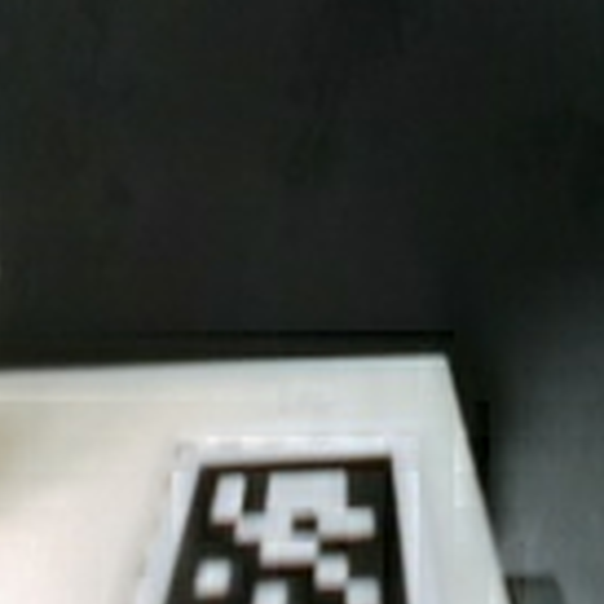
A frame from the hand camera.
How far is point (368, 249) from me, looking through this camera?
8.8 centimeters

Point (15, 178) — depth?
9.0 centimeters

depth of point (553, 187)
8.4 centimeters

Report the point-to-point distance between point (90, 222) and point (368, 249).
3.5 centimeters

For this image, determine the depth of point (213, 72).
8.5 centimeters

How distant is point (213, 72) from point (385, 416)?
3.2 centimeters

